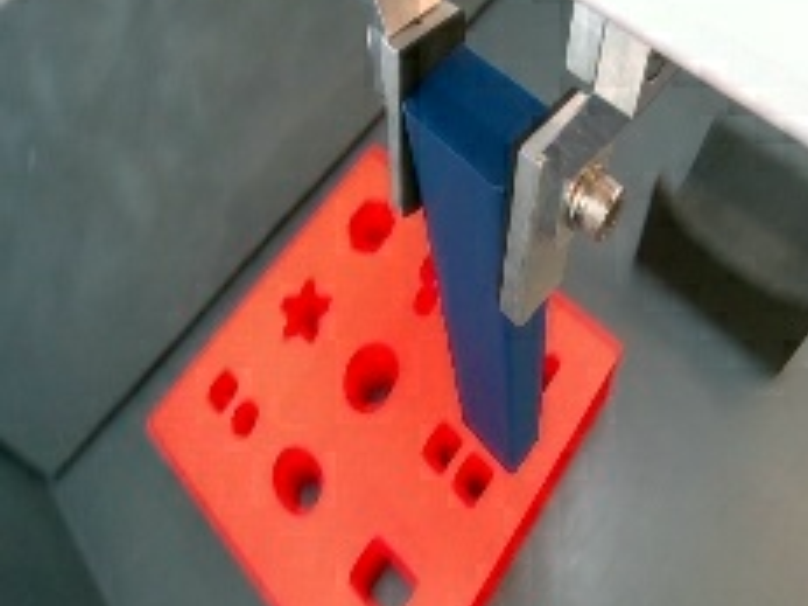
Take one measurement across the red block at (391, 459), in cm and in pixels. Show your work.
Physical size ≈ 23.0 cm
Edges: (226, 326), (509, 555)
Apparent size = √((509 − 226)² + (555 − 326)²) = 364 px
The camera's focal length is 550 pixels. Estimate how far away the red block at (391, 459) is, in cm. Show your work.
Distance = focal length × physical size ÷ apparent size = 550 × 23.0 ÷ 364 = 34.8 cm
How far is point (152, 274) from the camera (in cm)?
43.4
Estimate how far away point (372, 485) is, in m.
0.340
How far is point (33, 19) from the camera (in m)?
0.386
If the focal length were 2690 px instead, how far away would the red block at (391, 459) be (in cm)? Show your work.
Distance = focal length × physical size ÷ apparent size = 2690 × 23.0 ÷ 364 = 170.0 cm
